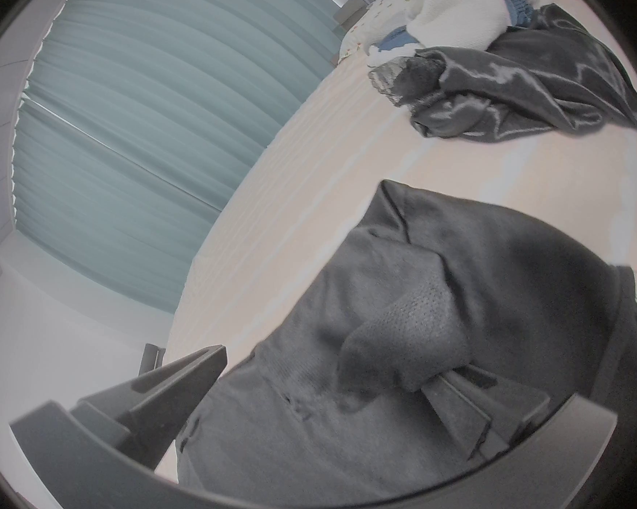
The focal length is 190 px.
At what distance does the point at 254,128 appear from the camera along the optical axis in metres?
1.066

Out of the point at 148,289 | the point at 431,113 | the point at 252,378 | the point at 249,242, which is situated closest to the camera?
the point at 431,113

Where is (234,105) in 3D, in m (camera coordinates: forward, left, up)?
(0.933, 0.524, 0.956)

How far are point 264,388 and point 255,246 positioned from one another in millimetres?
227

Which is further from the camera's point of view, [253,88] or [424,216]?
[253,88]

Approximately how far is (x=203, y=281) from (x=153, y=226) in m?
1.270

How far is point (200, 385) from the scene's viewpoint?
0.195ft

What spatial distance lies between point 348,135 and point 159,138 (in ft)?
4.678

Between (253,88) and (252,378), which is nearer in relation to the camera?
(252,378)

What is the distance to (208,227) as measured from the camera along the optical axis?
1.406 meters

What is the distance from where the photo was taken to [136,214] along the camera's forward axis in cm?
113.1

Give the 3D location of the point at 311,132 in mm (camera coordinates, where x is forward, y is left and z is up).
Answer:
(390, 14, 284)

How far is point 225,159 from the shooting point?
1140 millimetres

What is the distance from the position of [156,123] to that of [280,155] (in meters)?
1.146

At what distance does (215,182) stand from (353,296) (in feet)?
4.779

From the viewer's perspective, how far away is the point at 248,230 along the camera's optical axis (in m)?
0.386

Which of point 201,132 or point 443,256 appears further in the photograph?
point 201,132

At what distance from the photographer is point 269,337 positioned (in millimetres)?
164

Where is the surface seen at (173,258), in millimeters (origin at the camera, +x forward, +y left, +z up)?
(1497, 1374, -36)

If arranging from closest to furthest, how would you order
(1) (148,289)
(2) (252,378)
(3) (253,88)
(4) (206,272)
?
(2) (252,378) → (4) (206,272) → (3) (253,88) → (1) (148,289)

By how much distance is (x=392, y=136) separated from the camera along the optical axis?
0.172m

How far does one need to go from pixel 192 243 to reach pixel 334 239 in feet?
5.656

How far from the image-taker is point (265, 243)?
0.934ft
